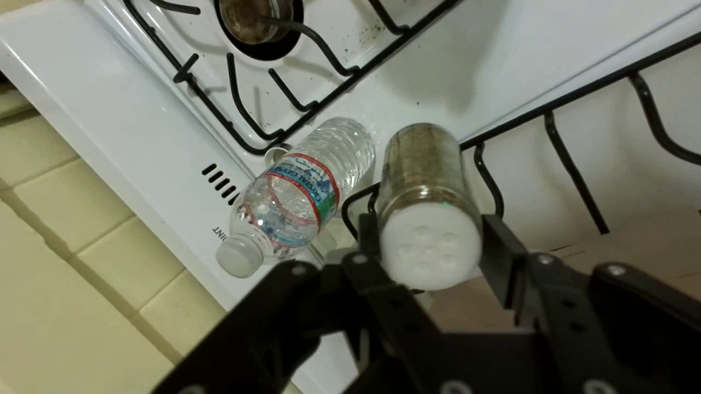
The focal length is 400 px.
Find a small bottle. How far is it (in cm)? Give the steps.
Position in the image: (429, 222)
Edges: (377, 211), (474, 203)
Apparent size = sqrt((474 - 377)**2 + (211 - 203)**2) = 97 px
Physical size ~ 3.7 cm
Distance from the camera = focal length * physical size / apparent size = 400 * 3.7 / 97 = 15.3 cm
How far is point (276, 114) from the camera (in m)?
0.449
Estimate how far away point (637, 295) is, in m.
0.107
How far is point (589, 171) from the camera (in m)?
0.333
